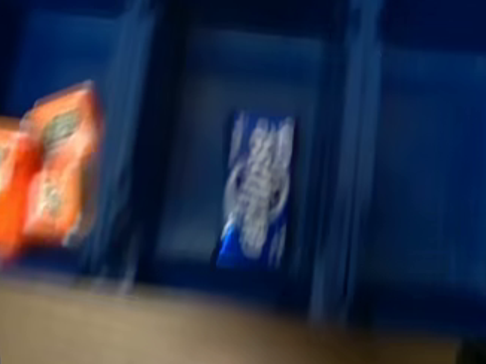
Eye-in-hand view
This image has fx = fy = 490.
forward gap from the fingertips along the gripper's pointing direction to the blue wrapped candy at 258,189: 14 cm.
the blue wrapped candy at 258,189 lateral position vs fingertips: Right by 1 cm.
